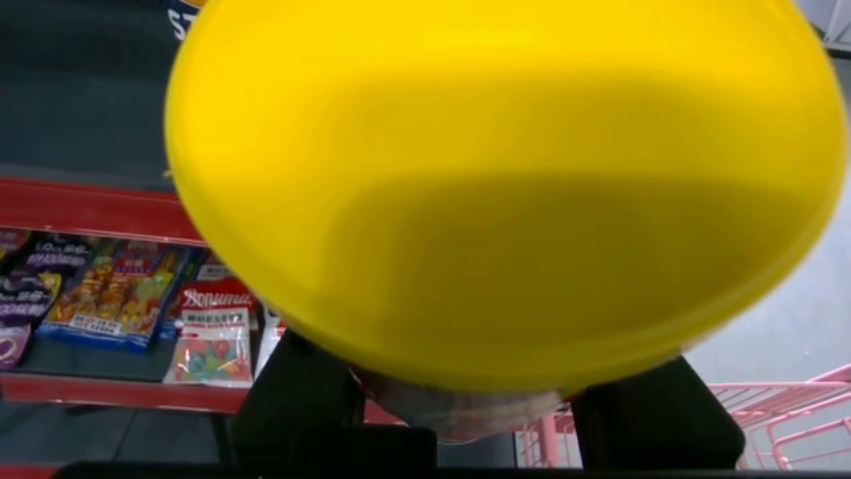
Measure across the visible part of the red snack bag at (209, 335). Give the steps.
True size ≈ 15.7 cm
Opposite edges: (208, 383), (211, 282)
Size in the image = sqrt((211 - 208)^2 + (383 - 282)^2) = 101 px
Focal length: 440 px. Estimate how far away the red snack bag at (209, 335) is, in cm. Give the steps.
Depth = focal length * true size / size in the image = 440 * 15.7 / 101 = 68.4 cm
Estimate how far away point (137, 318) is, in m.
0.679
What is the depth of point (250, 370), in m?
0.670
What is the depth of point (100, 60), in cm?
43.9
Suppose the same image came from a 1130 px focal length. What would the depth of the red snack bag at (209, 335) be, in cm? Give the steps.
Depth = focal length * true size / size in the image = 1130 * 15.7 / 101 = 175.7 cm
